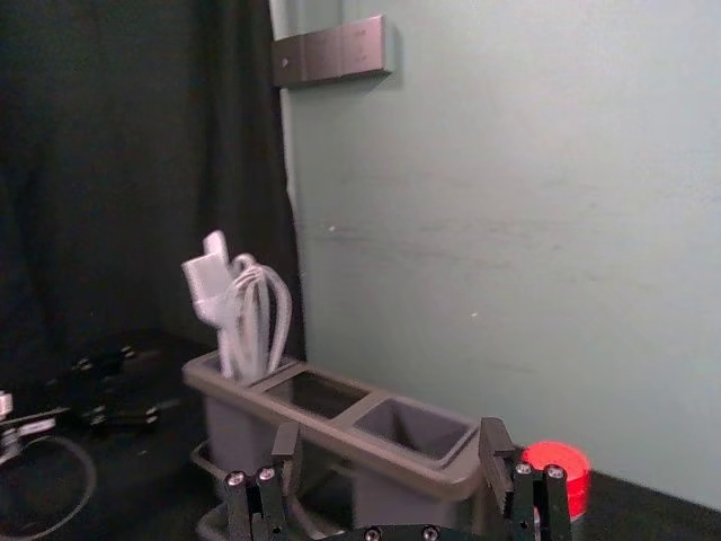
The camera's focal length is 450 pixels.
- From this vantage point, how far off is the red cap at [554, 453]?
- 222mm
- In this picture, how far from the camera is point [505, 83]?
- 689mm
- What's the camera's distance to point [274, 392]?
- 307mm
- How far apart, point to point, are the red cap at [554, 453] and point [56, 83]?
- 830mm
